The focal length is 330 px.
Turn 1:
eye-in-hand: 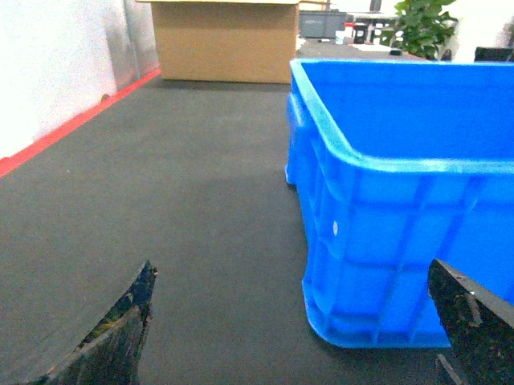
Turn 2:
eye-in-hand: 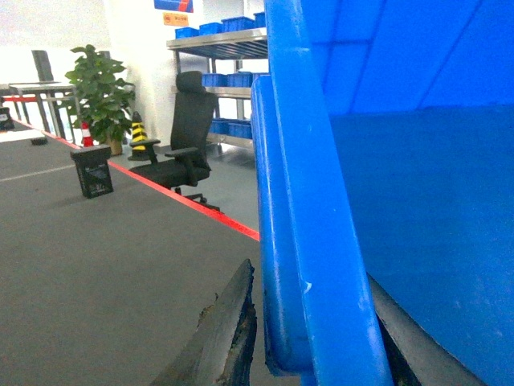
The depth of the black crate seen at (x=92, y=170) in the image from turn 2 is 92 cm.
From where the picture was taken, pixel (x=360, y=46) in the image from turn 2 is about 22 cm away.
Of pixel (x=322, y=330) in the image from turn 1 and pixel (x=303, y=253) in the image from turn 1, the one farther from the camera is pixel (x=303, y=253) in the image from turn 1.
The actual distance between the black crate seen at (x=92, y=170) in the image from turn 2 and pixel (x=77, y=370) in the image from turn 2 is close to 65 cm.
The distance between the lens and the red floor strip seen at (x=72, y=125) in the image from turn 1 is 73 cm.
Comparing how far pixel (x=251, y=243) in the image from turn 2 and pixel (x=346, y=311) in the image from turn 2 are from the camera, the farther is pixel (x=251, y=243) in the image from turn 2.
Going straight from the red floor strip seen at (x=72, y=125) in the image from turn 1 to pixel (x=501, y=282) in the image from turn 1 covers 82 cm.
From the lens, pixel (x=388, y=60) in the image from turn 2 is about 24 cm away.
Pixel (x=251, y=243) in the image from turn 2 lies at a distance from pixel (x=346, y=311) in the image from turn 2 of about 63 cm.
